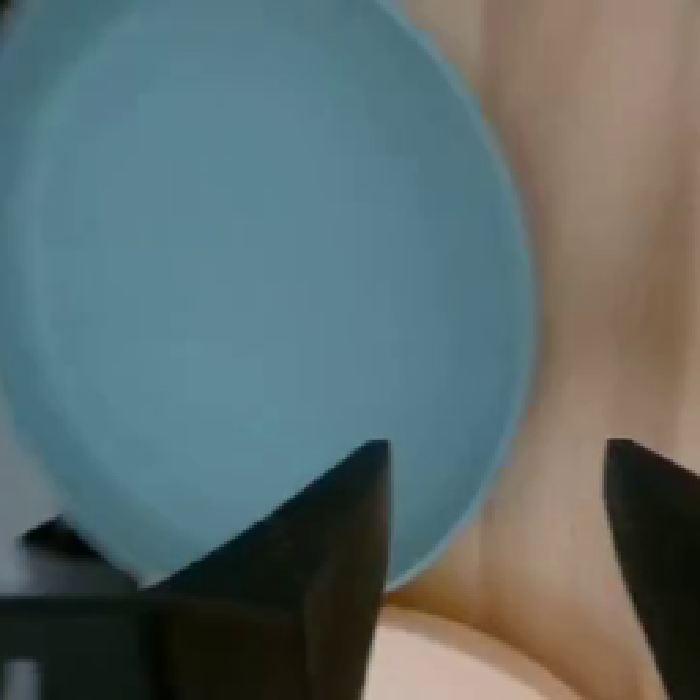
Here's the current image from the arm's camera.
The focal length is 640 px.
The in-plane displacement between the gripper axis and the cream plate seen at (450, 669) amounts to 9 millimeters left and 86 millimeters down.
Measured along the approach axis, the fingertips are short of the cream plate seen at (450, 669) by 36 millimeters.
